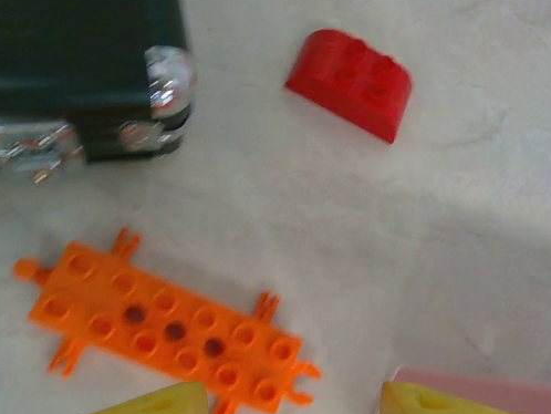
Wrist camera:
After mirroring the image left-to-right, is the orange block at column 99, row 300 on the right or left side? Format: JSON
=> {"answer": "right"}
If the small red block at column 339, row 73 stays put and the orange block at column 99, row 300 is nudged sideways toward it, is the orange block at column 99, row 300 nudged right or left? Format: JSON
=> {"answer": "right"}
